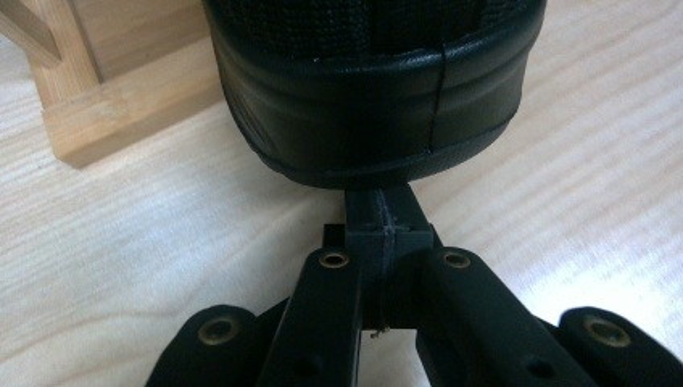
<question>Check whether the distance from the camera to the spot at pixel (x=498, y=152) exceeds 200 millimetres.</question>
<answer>no</answer>
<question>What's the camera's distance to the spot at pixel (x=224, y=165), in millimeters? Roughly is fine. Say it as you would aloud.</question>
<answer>one hundred twenty-two millimetres</answer>
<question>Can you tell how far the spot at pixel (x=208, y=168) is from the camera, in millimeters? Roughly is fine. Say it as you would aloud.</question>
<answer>one hundred twenty-two millimetres</answer>
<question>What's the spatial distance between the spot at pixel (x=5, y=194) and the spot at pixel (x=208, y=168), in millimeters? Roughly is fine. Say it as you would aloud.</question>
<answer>seventy-one millimetres</answer>
